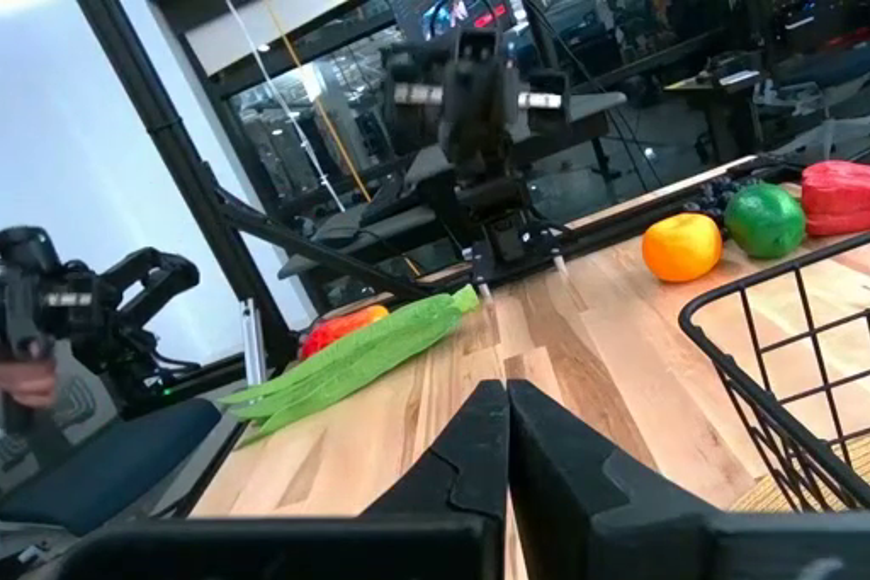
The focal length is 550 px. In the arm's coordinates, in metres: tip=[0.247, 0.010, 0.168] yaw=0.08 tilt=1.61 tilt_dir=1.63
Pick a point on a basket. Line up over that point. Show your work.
Basket: at (869, 424)
Going straight down, the gripper lands: below the image
Offset right in the image ≈ 0.174 m
Offset up in the image ≈ 0.178 m
Image right, in the arm's axes = (cos(yaw), sin(yaw)) = (cos(0.08), sin(0.08)) = (0.997, 0.080)
Image up, in the arm's axes = (-sin(yaw), cos(yaw)) = (-0.080, 0.997)
Move = offset right × image right + offset up × image up = 0.174 × (0.997, 0.080) + 0.178 × (-0.080, 0.997) = (0.159, 0.191) m
New position = tip + move = (0.247, 0.010) + (0.159, 0.191) = (0.406, 0.201) m
Distance to move = √(0.159² + 0.191²) = 0.249 m
Lined up to begin with (within 0.02 m)? 0.249 ≥ 0.02, so no
